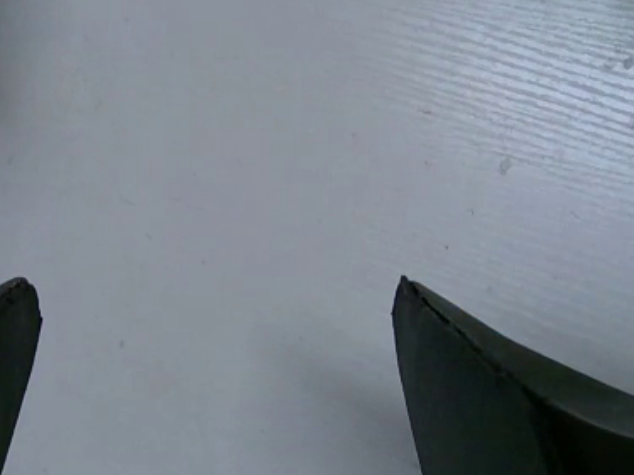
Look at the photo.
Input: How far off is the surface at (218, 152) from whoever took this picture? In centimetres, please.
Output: The surface at (218, 152) sits about 33.1 cm away.
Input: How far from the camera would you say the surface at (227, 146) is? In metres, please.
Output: Maybe 0.329 m.
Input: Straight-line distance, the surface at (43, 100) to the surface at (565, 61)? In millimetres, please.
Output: ~291 mm
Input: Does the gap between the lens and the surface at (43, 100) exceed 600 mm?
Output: Nope
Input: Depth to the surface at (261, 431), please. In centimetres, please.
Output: Looks like 32.0 cm.
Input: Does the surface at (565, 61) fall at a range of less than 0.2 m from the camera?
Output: Nope
